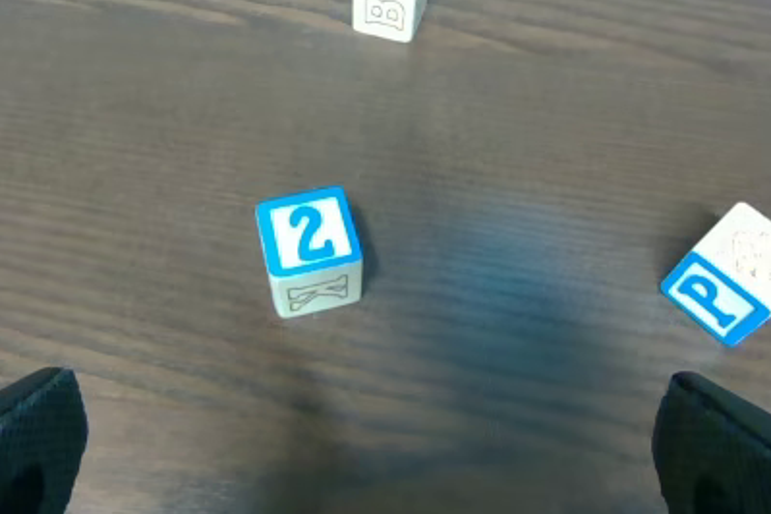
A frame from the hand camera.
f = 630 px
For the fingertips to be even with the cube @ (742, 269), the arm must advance 0.096 m.
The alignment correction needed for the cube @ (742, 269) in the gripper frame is 0.122 m to the right and 0.040 m down.
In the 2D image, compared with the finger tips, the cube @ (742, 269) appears higher.
